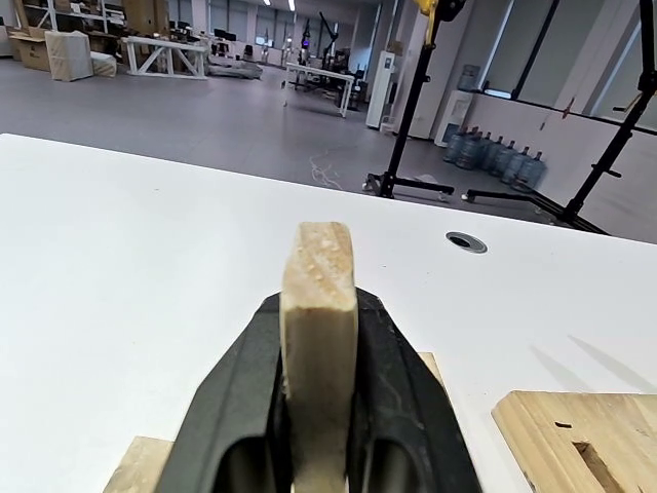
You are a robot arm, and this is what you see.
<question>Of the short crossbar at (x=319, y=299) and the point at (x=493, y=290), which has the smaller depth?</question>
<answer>The short crossbar at (x=319, y=299)</answer>
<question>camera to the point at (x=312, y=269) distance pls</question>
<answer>6.7 centimeters</answer>
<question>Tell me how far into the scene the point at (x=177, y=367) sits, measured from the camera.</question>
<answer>20.2 centimeters</answer>
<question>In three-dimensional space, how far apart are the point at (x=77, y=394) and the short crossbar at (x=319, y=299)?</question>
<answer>19.5 centimeters</answer>
